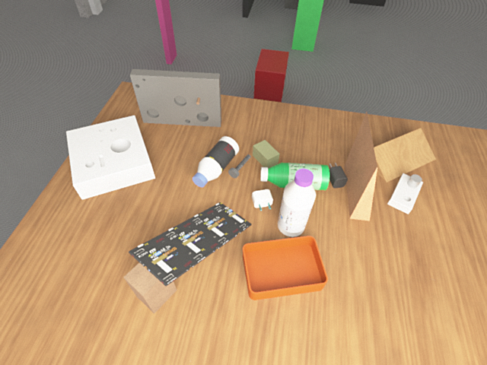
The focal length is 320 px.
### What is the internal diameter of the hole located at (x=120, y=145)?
4.3 cm.

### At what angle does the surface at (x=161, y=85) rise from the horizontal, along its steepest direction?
90°.

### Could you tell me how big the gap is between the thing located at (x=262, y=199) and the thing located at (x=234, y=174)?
6.0 cm.

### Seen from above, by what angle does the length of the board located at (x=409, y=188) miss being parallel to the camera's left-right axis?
56°.

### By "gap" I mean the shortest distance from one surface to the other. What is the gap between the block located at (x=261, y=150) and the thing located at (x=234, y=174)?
1.3 cm.

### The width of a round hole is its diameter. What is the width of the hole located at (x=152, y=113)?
2.9 cm.

